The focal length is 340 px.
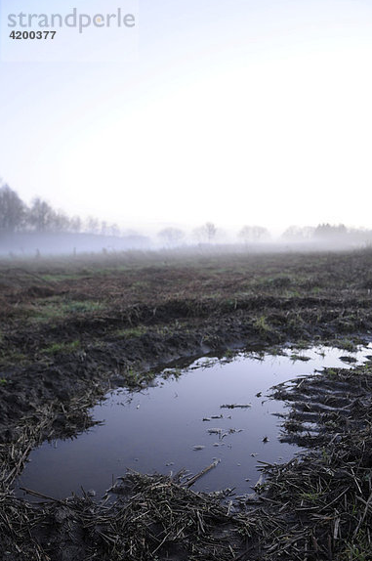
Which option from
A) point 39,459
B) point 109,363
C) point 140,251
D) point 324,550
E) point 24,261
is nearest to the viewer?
point 324,550

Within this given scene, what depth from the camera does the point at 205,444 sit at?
12.9 ft

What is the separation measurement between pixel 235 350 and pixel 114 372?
2.70m

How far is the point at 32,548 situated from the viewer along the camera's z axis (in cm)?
247

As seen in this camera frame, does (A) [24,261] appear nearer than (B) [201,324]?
No

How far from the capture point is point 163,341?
7.59 m

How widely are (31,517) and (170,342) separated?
4925 mm

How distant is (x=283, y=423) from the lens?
4.26 m

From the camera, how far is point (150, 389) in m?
5.61

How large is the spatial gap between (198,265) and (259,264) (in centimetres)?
581

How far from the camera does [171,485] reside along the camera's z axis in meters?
3.11

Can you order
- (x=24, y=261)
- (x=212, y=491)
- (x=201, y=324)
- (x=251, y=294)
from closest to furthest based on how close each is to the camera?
(x=212, y=491)
(x=201, y=324)
(x=251, y=294)
(x=24, y=261)

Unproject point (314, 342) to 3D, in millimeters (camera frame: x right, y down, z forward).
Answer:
(2882, 1393, 7577)

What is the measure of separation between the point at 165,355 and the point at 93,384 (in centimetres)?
185

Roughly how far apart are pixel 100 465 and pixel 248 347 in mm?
4600

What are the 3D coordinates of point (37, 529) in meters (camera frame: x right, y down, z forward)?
(-1.19, 1.99, 2.70)

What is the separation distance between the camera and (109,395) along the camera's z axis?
213 inches

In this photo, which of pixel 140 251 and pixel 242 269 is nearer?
pixel 242 269

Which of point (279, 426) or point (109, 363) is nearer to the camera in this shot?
point (279, 426)

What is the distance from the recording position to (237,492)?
318 centimetres

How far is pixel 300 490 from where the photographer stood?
3013 millimetres

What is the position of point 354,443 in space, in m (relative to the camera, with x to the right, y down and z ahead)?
(1.65, 1.59, 3.29)

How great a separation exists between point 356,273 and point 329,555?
16.9 metres
